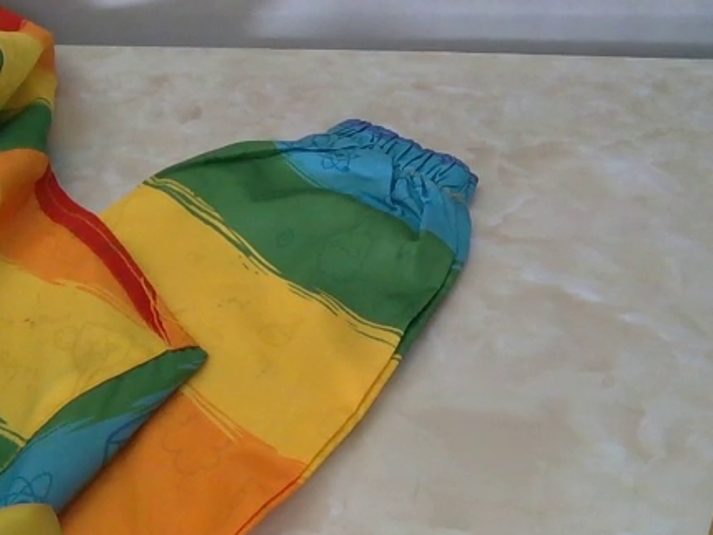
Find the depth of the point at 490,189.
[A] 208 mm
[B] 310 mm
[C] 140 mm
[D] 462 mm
[B]
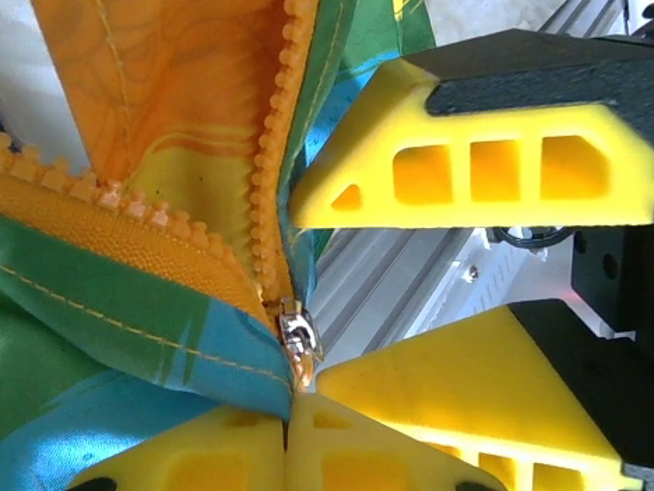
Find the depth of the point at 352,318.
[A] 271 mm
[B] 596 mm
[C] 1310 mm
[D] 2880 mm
[A]
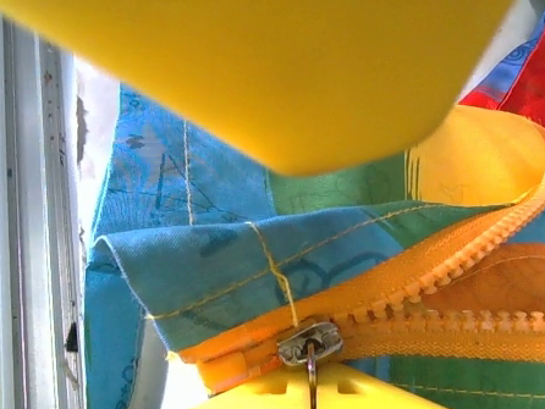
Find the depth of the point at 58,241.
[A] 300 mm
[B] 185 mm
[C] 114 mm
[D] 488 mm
[B]
